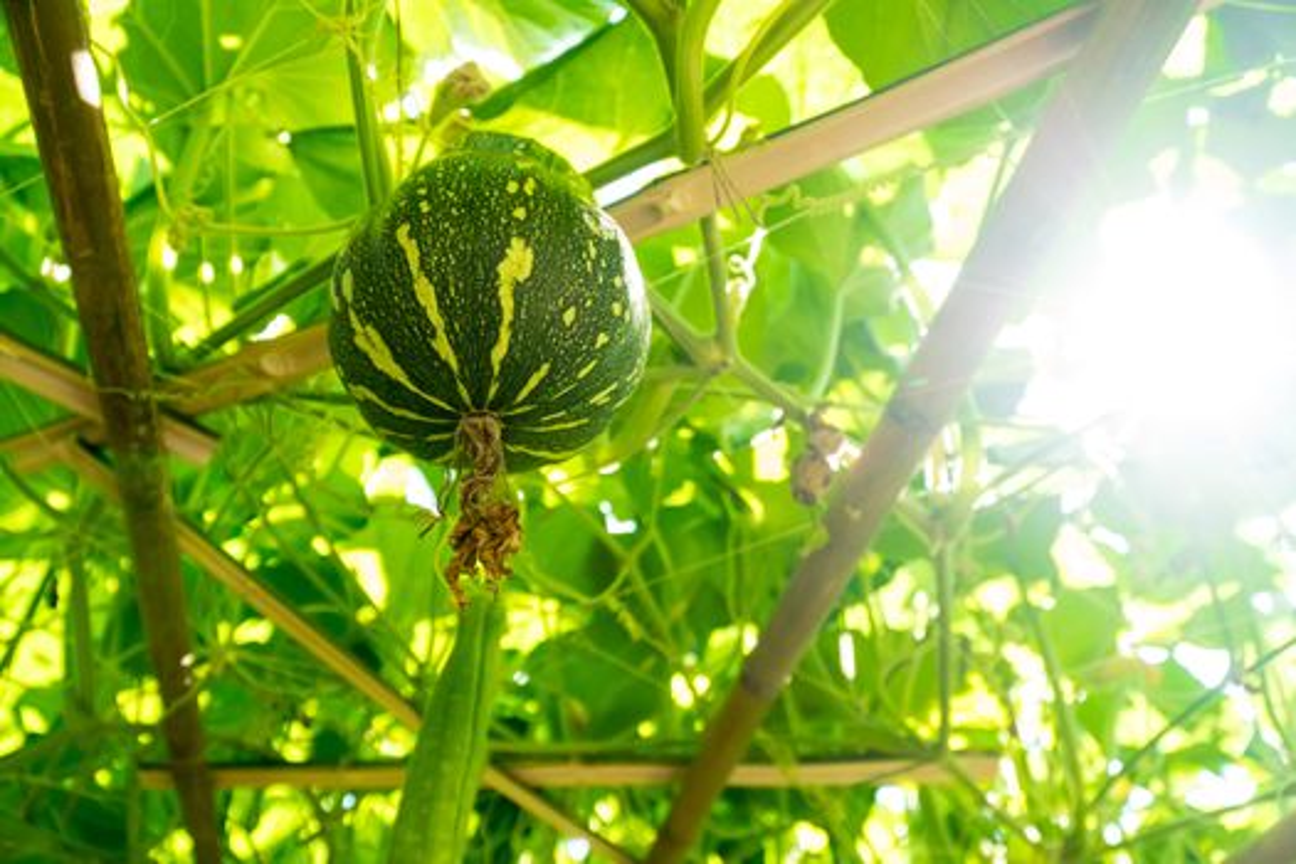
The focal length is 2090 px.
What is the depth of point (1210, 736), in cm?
208.9
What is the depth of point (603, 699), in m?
1.980
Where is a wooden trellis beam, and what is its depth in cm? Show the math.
Pixel: (606, 776)
Endpoints: (139, 776), (998, 768)
Size in the image = √((998 − 139)² + (776 − 768)²) = 859 px
Actual size ≈ 75.0 cm
Depth = focal length × actual size / size in the image = 2090 × 75.0 / 859 = 182.5 cm
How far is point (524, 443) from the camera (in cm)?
128.7
